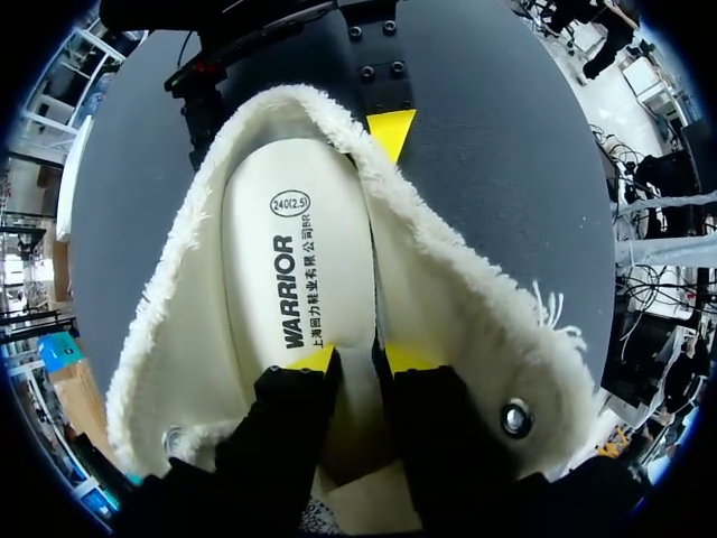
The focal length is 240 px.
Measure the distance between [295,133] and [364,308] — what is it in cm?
7.6

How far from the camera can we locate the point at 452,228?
0.114 meters

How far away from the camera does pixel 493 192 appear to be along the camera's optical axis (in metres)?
0.111

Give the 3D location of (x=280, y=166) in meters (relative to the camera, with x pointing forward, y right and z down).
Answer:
(0.084, -0.032, -0.038)

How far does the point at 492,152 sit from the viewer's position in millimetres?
110

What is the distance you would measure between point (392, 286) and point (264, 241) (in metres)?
0.050

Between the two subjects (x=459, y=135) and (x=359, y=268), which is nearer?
(x=359, y=268)

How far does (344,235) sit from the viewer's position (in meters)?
0.086

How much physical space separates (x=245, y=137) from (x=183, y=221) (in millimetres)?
45

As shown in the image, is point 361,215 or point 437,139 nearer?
point 361,215

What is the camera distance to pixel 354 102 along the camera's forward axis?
0.373 ft

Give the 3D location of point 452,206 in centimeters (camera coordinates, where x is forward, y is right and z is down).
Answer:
(11.3, 4.7, -2.9)

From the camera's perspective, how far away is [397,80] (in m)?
0.074

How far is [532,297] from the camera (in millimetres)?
109

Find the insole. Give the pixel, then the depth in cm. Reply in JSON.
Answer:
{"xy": [297, 258], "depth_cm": 8.5}

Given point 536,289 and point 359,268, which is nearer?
point 359,268

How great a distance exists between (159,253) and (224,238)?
101 mm

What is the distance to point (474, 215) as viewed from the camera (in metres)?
0.112
